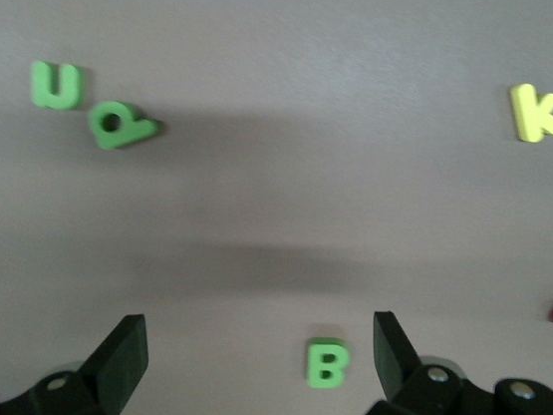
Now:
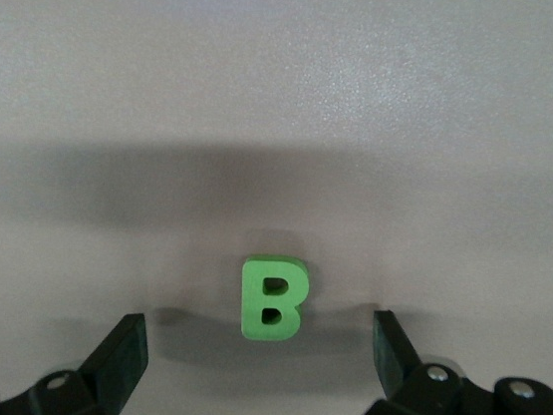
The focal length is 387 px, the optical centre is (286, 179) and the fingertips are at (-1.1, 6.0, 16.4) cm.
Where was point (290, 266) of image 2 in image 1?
[337, 347]
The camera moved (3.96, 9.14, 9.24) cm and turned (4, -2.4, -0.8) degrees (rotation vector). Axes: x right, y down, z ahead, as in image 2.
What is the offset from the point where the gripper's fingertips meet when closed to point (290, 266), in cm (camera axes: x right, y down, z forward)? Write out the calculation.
Same point in image 1: (337, 347)
Lens distortion: small
With the camera's turn undone = (337, 347) rotated by (-4, 2.4, 0.8) degrees = (353, 382)
Parallax in y = 382 - 266 = 116 px
Pixels from centre = 382 - 179 = 203 px
Depth = (focal length · move down - pixels from centre · move ahead) / parallax = (387 · 9.14 - 203 · 9.24) / 116 = (3537.18 - 1875.72) / 116 = 1661.46 / 116 = 14.3 cm
Right of the camera = (x - centre x) · depth / focal length = (290 - 286) · 14.3 / 387 = 0.1 cm
Down from the camera = (y - centre y) · depth / focal length = (266 - 179) · 14.3 / 387 = 3.2 cm
From the fingertips = (right, down, depth) - fingertips = (0.1, 3.2, 14.3) - (-1.1, 6.0, 16.4) = (1.2, -2.8, -2.1) cm
Would the fingertips close on that exact spot? no
